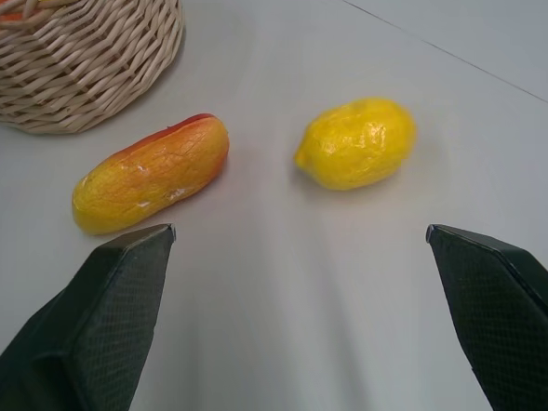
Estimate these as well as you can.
Checking the point at (354, 395) against the point at (47, 70), the farther from the camera turns out to be the point at (47, 70).
Checking the point at (211, 188) against the lemon at pixel (356, 143), the farther from the camera turns out to be the point at (211, 188).
Checking the point at (456, 271) against the point at (431, 47), the farther from the camera turns out to be the point at (431, 47).
Checking the point at (483, 345) against the point at (364, 158), the farther from the camera turns out to be the point at (364, 158).
The actual distance between the point at (364, 158) and the lemon at pixel (356, 143) is close to 0.010 metres.
The segment joining the point at (456, 271) and the point at (47, 70) has a length of 0.276 metres.
